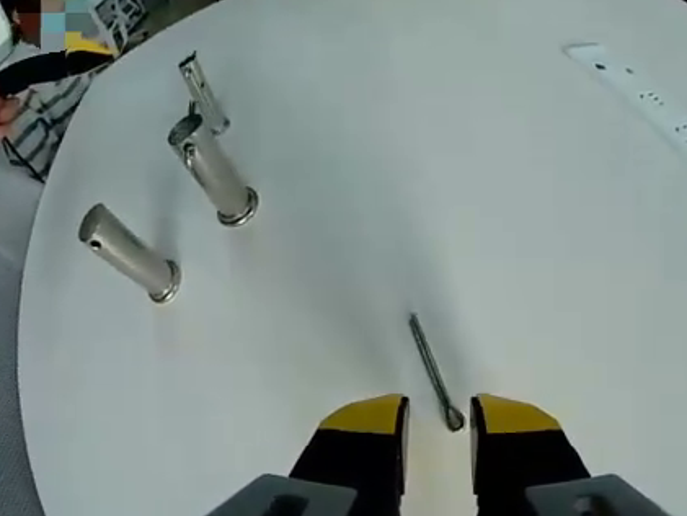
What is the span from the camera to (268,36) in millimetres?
306

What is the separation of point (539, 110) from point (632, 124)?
0.077 m

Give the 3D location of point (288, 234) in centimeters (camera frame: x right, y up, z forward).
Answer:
(-2.9, 1.2, 17.9)

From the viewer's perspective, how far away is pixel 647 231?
134mm

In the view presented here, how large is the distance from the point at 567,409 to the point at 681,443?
0.071 metres

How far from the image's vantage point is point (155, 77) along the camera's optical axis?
0.328m

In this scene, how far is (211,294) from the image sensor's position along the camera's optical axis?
173 mm

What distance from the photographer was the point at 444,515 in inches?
4.13

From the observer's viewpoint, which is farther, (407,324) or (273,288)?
(273,288)

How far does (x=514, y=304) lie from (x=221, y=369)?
0.139m

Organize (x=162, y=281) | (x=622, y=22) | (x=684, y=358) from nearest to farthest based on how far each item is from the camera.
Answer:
(x=684, y=358) → (x=162, y=281) → (x=622, y=22)

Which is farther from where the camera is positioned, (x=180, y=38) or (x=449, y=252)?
(x=180, y=38)

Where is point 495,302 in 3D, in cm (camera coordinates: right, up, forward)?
(6.6, -2.0, 14.0)

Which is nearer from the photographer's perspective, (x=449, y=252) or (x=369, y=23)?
(x=449, y=252)

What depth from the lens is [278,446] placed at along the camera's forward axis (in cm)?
13.2

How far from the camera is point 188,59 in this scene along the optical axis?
0.182 metres

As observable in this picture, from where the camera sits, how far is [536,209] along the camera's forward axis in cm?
15.5

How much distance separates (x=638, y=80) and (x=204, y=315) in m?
0.373

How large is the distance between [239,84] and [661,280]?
1.103 ft

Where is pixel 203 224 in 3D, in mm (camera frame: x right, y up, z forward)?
(-86, 19, 196)

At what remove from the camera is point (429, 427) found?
0.123m

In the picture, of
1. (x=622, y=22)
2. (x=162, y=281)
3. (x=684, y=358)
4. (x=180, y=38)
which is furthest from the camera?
(x=180, y=38)

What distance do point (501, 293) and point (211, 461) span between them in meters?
0.157
